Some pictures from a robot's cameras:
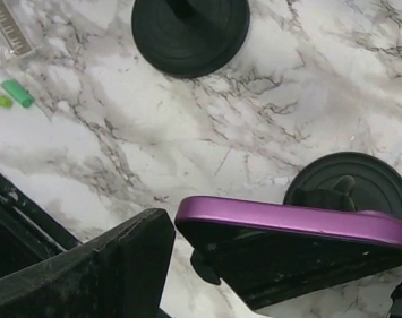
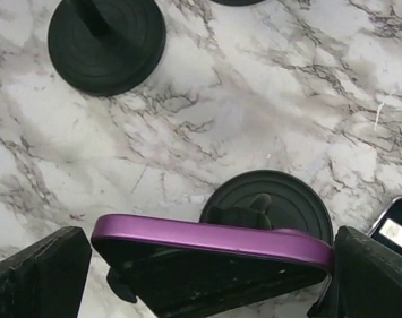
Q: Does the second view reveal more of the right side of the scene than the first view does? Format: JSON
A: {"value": "yes"}
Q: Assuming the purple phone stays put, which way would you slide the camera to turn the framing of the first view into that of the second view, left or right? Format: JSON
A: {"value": "right"}
